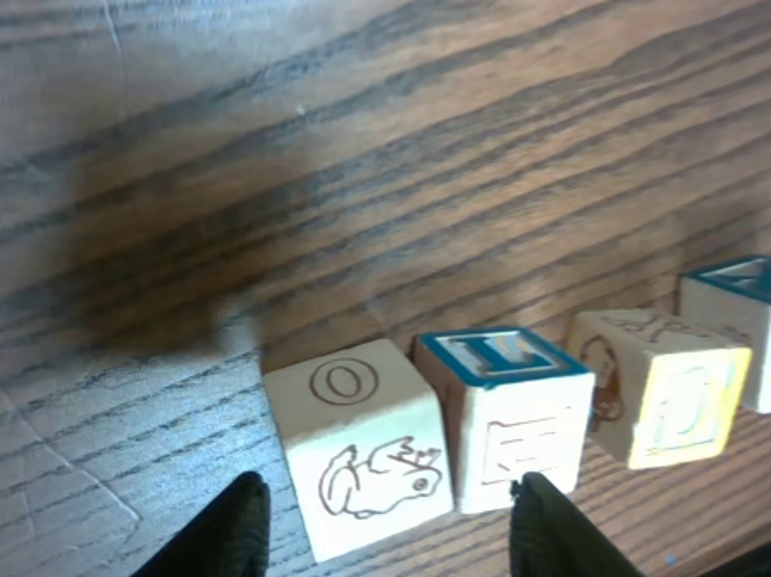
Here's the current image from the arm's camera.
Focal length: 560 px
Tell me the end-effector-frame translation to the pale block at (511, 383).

right 2.7 cm, up 1.0 cm and forward 2.2 cm

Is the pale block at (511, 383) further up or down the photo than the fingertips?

up

